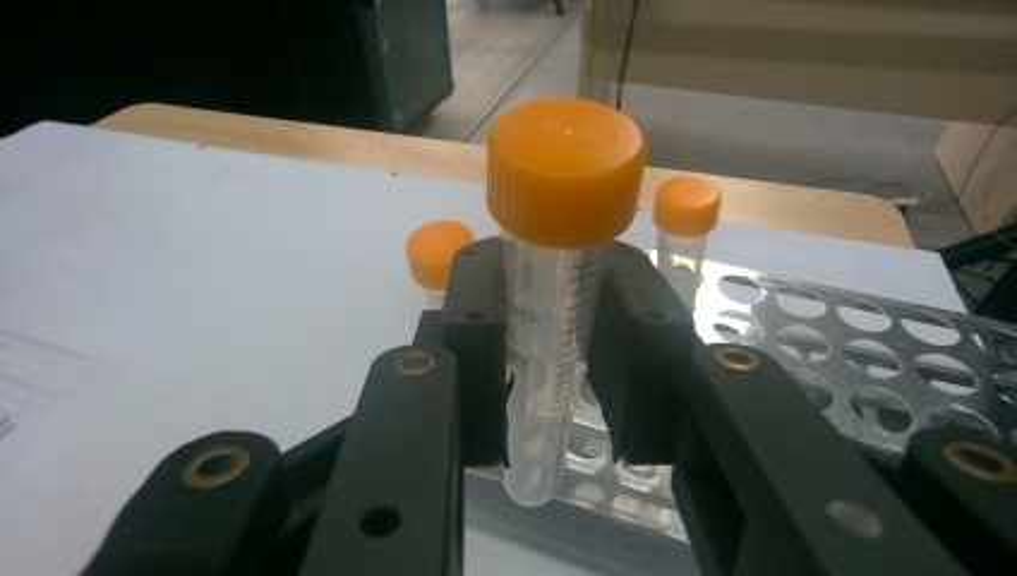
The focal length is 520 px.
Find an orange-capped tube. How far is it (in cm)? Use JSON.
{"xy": [687, 202], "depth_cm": 16.7}
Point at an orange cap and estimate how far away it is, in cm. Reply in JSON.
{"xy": [567, 150], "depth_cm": 6.1}
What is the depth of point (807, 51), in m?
1.25
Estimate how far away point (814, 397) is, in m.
0.18
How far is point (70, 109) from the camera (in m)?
1.12
